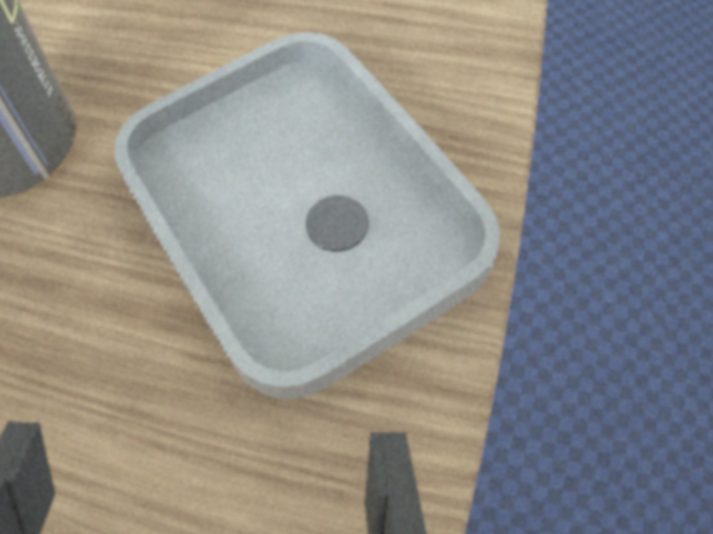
Prompt: Next: point (588, 247) or the tray located at (257, 197), which is closer to the camera?
A) the tray located at (257, 197) B) point (588, 247)
Response: A)

Prompt: Let me know the depth of the coin located at (336, 222).
A) 29.7 cm B) 17.0 cm C) 51.9 cm D) 9.8 cm
Response: A)

Prompt: Farther one, point (590, 394) or point (409, 429)?
A) point (409, 429) B) point (590, 394)
Response: B)

